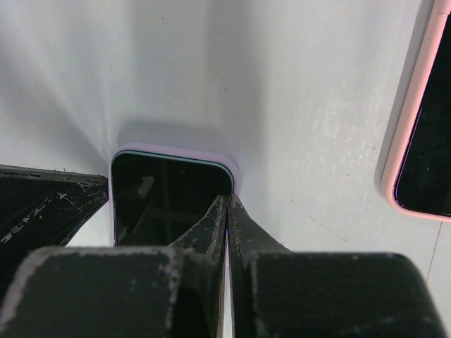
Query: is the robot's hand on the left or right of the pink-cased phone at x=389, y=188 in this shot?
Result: Left.
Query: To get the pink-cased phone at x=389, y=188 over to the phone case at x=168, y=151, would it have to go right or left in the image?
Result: Left.
